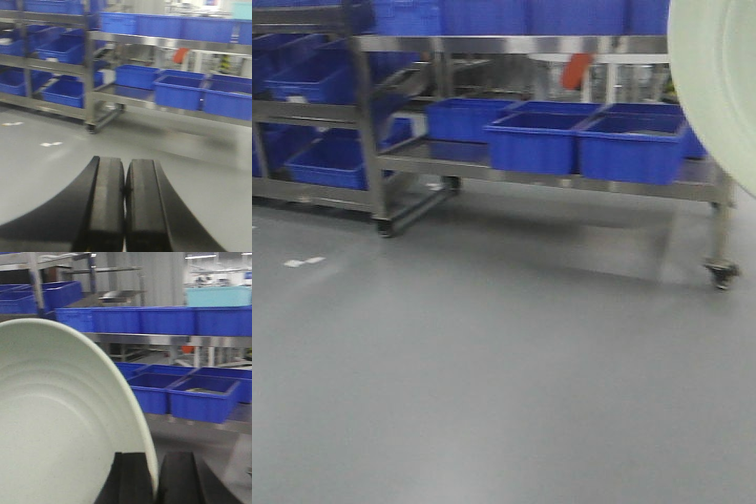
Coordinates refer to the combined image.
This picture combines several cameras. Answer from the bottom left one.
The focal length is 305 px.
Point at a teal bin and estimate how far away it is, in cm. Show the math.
Location: (219, 295)
Endpoints: (218, 286), (218, 306)
Apparent size = 306 − 286 = 20 px
Physical size ≈ 9.6 cm
Distance from the camera = focal length × physical size / apparent size = 305 × 9.6 / 20 = 146.4 cm
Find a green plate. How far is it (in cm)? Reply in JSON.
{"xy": [41, 438], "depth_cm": 15.3}
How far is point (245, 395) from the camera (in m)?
1.927
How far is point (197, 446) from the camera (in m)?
2.272
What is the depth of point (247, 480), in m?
1.884
